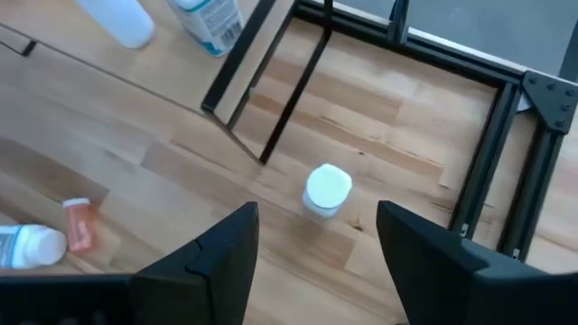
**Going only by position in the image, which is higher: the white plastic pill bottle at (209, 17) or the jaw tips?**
The white plastic pill bottle at (209, 17) is higher in the image.

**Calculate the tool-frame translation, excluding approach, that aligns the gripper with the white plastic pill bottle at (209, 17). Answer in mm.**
To center the white plastic pill bottle at (209, 17) on the tool axis, the gripper moves 68 mm to the left and 79 mm up.

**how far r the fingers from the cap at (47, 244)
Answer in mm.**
Straight-line range from the fingertips to the cap at (47, 244): 385 mm.

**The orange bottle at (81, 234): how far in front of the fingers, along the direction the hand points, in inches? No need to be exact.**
The orange bottle at (81, 234) lies ahead of the gripper tips, along the gripper axis, by 8 in.

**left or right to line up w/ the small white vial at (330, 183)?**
With the gripper as reference, the small white vial at (330, 183) sits to the right.

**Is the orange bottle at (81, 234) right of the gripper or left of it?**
Relative to the gripper, the orange bottle at (81, 234) is on the left.

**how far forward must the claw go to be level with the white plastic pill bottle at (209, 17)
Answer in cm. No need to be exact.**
The fingertips would draw even with the white plastic pill bottle at (209, 17) after a forward move of 12 cm.

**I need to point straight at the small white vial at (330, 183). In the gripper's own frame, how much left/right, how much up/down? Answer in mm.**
Aligning the claw with the small white vial at (330, 183) in the end effector's frame takes 21 mm to the right and 57 mm down.

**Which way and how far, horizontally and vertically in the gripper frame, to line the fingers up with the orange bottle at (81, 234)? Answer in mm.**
To line the gripper up with the orange bottle at (81, 234) in its own frame, it should move 276 mm to the left and 153 mm down.

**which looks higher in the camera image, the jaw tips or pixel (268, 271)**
The jaw tips are higher in the camera image.

